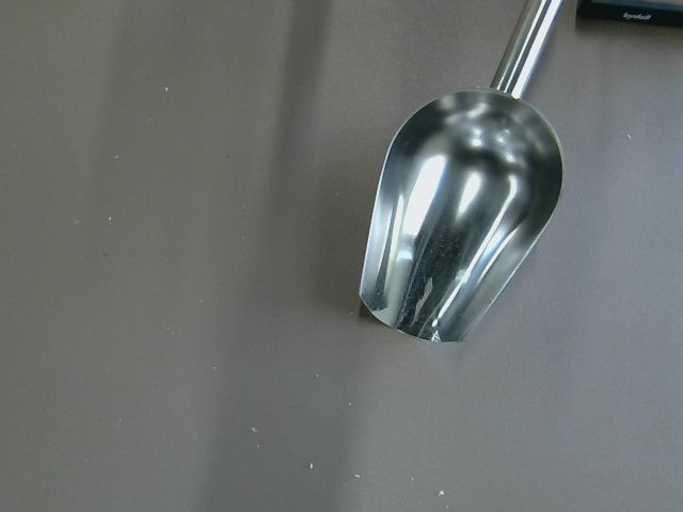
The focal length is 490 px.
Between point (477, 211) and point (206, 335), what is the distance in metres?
0.188

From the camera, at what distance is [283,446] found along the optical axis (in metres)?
0.312

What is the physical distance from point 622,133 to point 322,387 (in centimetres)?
24.4

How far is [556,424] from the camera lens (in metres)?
0.296

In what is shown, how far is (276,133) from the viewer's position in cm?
32.7

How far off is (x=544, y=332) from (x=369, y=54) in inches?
8.21

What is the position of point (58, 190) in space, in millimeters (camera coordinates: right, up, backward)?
(-196, 44, -340)

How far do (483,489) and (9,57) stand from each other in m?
0.433

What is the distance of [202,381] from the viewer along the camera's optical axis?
320 millimetres

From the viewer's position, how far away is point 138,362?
12.82 inches

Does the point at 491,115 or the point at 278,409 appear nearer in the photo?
the point at 491,115

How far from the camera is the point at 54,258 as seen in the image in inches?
13.25

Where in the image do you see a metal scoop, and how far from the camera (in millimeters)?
(464, 219), 292 millimeters

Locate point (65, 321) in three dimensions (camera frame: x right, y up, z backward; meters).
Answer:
(-0.187, -0.045, -0.333)

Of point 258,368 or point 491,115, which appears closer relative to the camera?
point 491,115

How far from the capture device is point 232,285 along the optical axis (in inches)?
12.71

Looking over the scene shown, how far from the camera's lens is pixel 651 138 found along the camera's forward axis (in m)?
0.302
